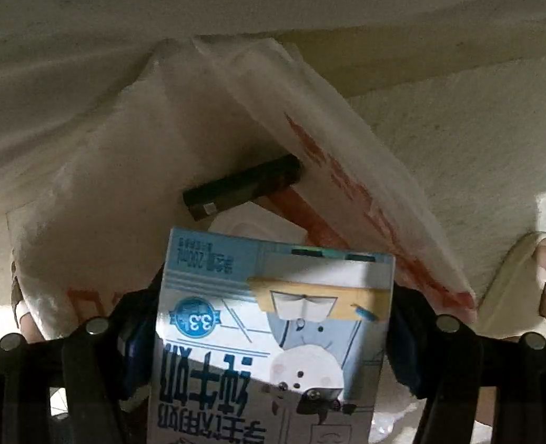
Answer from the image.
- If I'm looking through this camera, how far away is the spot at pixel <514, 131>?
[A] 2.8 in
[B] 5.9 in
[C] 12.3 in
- [C] 12.3 in
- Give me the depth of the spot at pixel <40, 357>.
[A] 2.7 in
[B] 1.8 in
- [A] 2.7 in
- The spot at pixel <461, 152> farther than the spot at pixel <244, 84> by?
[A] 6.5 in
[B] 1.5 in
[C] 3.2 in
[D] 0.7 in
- [A] 6.5 in
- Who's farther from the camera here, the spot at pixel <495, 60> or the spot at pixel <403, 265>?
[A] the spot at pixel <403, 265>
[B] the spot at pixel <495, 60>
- [B] the spot at pixel <495, 60>
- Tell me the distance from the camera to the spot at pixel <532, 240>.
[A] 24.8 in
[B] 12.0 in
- [B] 12.0 in
